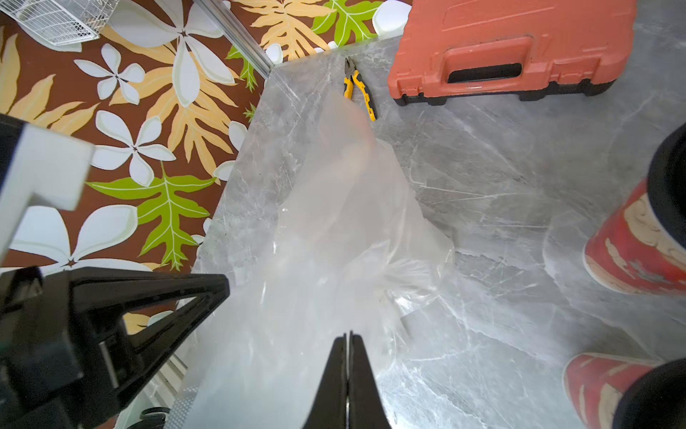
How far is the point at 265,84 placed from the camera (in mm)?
675

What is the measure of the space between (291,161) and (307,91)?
17.4cm

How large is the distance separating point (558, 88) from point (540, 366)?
11.53 inches

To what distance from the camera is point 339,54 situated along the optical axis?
1.811 ft

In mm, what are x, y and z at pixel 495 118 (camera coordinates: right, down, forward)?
(215, -125, 336)

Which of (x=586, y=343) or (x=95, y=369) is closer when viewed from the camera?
(x=95, y=369)

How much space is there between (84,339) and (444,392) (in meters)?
0.314

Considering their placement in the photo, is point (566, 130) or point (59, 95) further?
point (59, 95)

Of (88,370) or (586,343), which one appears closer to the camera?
(88,370)

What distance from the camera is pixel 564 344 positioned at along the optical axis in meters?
0.237

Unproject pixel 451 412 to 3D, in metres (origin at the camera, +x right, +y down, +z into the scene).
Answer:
(0.120, 0.202, 0.263)

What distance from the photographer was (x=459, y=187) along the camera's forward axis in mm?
331

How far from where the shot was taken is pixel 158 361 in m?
0.147

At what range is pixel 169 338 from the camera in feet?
0.510

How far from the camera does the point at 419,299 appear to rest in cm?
31.0

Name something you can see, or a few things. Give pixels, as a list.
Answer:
- bag (334, 230)

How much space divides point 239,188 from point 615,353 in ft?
2.114

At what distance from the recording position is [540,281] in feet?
0.853
